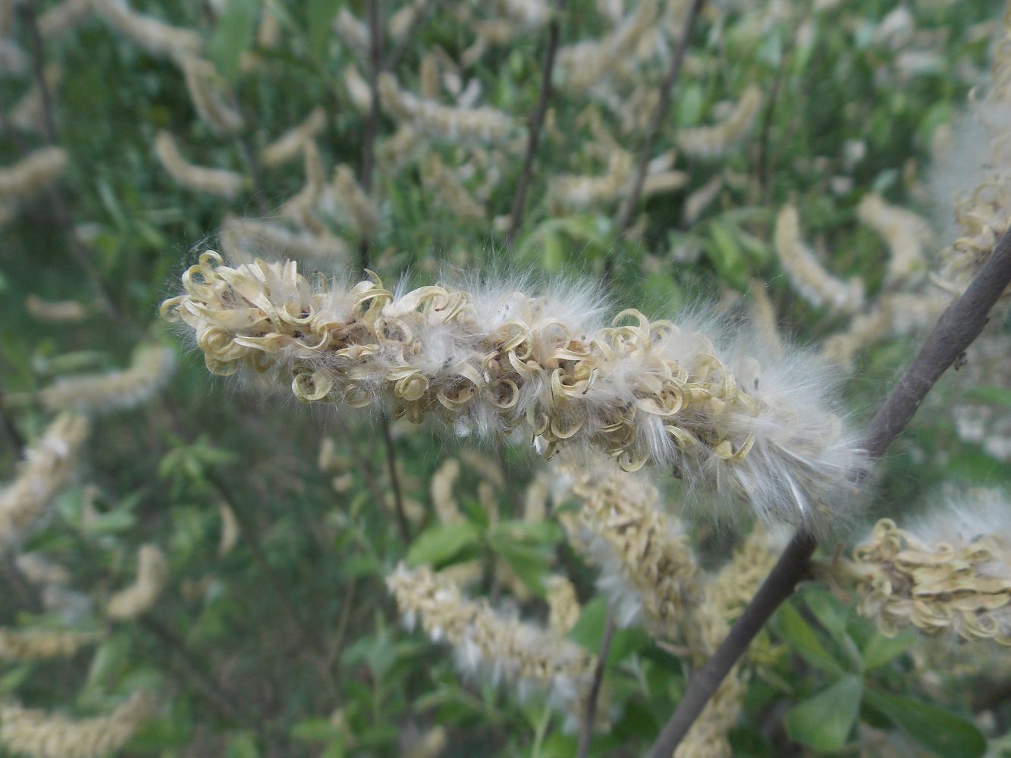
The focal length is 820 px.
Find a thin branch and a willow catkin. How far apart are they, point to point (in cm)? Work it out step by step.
Thin branch: at (395, 481), depth ≈ 15.5 cm
Willow catkin: at (536, 374), depth ≈ 8.2 cm
Difference across the image ≈ 3.1 cm
Depth difference = 15.5 - 8.2 = 7.3 cm
Straight-line distance = sqrt(difference across the image^2 + depth difference^2) = sqrt(3.1^2 + 7.3^2) = 7.9 cm
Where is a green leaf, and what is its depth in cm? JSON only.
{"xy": [442, 543], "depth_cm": 13.9}
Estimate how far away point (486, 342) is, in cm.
8.3
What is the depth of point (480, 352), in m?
0.082
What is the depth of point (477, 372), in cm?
8.1
